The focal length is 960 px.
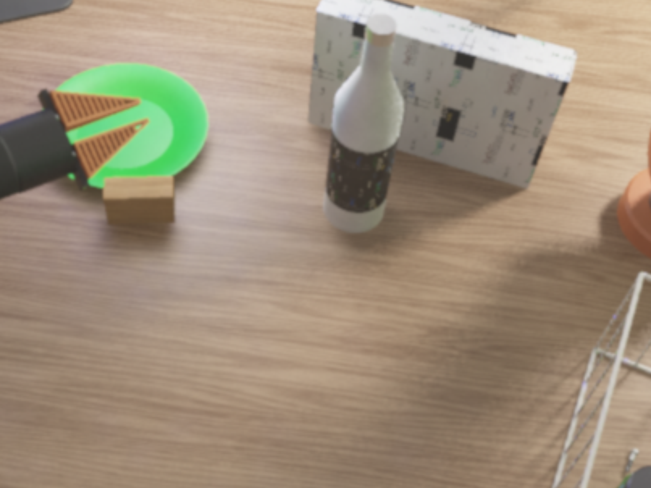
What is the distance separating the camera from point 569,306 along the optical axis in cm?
113.5

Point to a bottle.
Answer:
(364, 134)

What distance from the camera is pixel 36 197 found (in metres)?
1.171

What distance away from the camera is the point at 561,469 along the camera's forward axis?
3.308ft

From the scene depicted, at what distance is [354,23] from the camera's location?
111.3 cm

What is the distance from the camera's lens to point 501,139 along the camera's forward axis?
118.1 centimetres

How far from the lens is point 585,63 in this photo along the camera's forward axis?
1.378 m

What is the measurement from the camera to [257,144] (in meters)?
1.246
